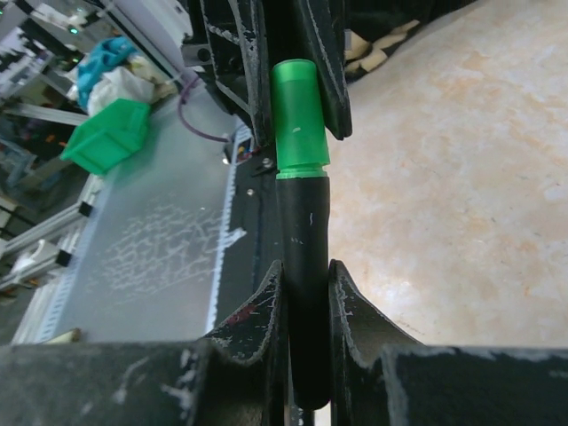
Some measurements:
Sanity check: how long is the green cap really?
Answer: 3.5 cm.
